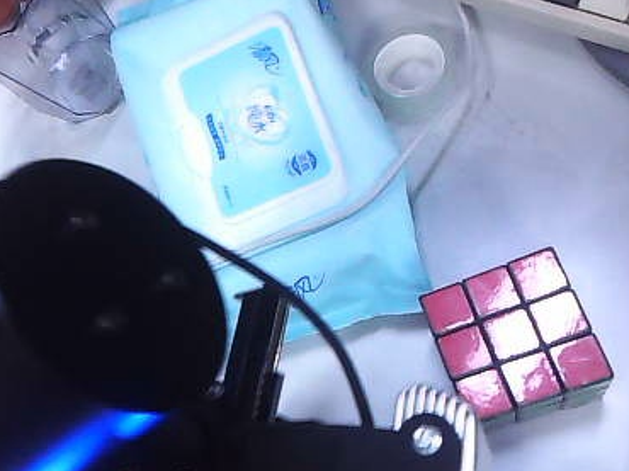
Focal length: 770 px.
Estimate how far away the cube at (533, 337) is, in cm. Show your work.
Real size ~ 5.7 cm
Edge pixels: (448, 371), (587, 316)
Size in pixels = sqrt((587 - 448)**2 + (371 - 316)**2) = 149 px
Distance from the camera = focal length * real size / size in pixels = 770 * 5.7 / 149 = 29.5 cm
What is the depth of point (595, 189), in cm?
37.0
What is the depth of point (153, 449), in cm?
22.1
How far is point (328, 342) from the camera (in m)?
0.36
